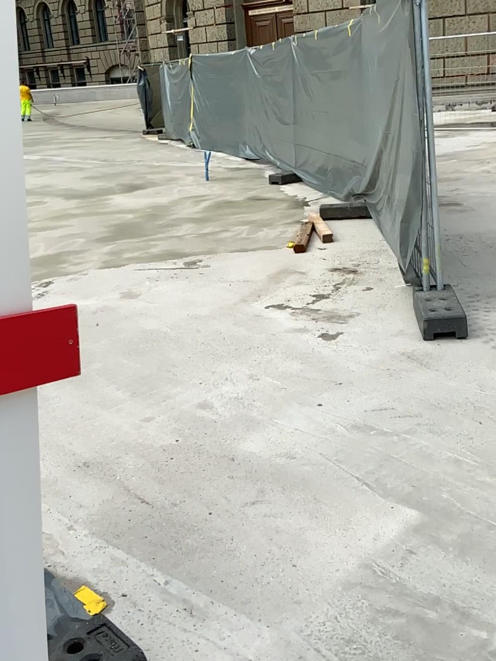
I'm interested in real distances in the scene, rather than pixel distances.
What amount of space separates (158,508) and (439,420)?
1.33 meters

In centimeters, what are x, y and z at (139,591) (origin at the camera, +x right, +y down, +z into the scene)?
(-34, 83, 259)

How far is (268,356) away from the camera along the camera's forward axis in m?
4.52

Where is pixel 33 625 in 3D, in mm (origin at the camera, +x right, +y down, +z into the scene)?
(-443, 609, 1692)

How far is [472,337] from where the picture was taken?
4.55 m

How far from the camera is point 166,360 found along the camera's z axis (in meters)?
4.54

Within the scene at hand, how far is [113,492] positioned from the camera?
3.21 metres

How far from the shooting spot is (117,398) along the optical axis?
4.10 meters

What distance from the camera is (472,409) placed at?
3.70 m

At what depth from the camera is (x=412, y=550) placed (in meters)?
2.70

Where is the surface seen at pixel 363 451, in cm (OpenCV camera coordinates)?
(48, 51, 340)

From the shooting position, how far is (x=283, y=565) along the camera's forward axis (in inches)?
105

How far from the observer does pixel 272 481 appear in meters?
3.21
